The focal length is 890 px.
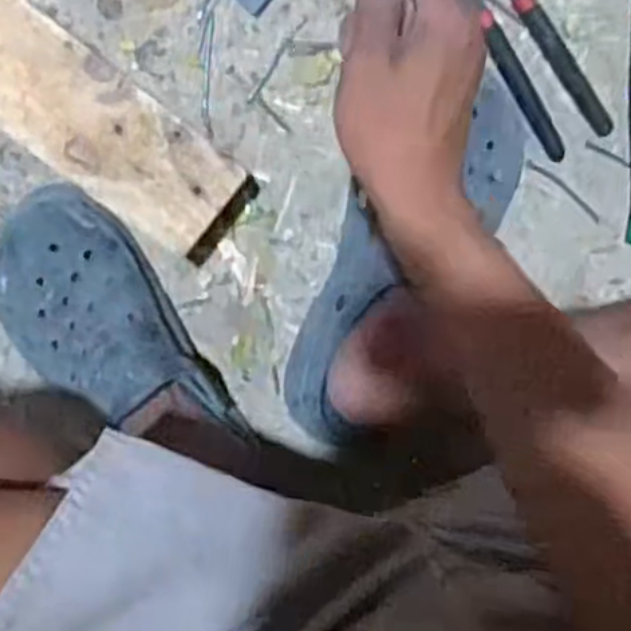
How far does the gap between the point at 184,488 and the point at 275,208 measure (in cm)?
31.1

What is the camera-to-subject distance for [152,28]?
0.657m

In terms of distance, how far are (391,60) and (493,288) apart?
0.387 feet

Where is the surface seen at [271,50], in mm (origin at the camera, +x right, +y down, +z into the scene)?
(-34, -200, 670)

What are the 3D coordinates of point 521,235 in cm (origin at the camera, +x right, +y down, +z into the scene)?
(16.2, -6.3, 70.6)

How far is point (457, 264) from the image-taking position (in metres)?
0.426

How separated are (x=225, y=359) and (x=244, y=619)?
303 mm

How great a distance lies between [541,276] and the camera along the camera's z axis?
70.9 centimetres

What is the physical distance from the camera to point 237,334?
0.703 metres

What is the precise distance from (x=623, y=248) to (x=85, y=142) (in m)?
0.418

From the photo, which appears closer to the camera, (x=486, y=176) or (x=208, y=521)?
(x=208, y=521)

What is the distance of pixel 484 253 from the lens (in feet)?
1.388

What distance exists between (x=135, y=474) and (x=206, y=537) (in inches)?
1.86

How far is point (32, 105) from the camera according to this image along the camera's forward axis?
1.904 ft

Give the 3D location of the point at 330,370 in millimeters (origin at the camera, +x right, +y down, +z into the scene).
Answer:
(10, 38, 614)

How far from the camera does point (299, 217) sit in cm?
69.2

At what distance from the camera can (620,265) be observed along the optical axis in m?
0.711

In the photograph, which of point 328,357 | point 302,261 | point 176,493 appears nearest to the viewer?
point 176,493

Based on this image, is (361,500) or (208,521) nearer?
(208,521)

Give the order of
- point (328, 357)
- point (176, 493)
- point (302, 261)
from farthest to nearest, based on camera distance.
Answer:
point (302, 261) > point (328, 357) > point (176, 493)

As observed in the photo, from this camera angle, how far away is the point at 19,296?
63.1cm

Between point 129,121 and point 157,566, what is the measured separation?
309 millimetres

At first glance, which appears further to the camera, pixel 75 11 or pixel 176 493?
pixel 75 11
